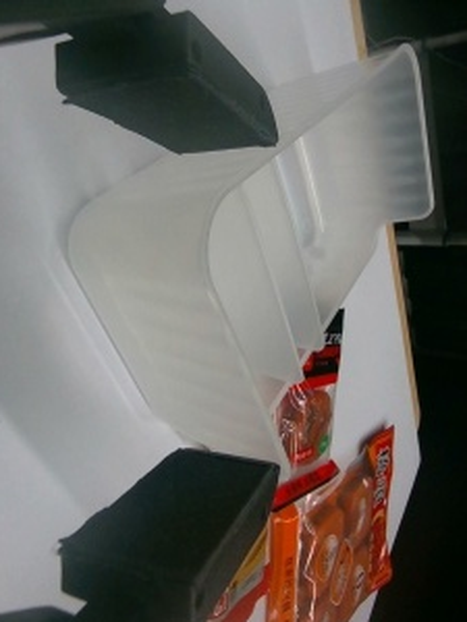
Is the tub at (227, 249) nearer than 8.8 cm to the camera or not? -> no
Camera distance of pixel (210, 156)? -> Looks like 18.0 cm.
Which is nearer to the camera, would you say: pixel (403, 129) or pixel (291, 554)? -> Closer: pixel (403, 129)
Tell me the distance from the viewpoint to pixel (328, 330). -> 37.4 cm, roughly.
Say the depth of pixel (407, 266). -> Approximately 249.2 cm.
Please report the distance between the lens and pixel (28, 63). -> It's 17.1 cm away.
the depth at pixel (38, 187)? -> Roughly 18.2 cm.
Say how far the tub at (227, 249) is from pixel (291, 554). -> Roughly 27.6 cm.
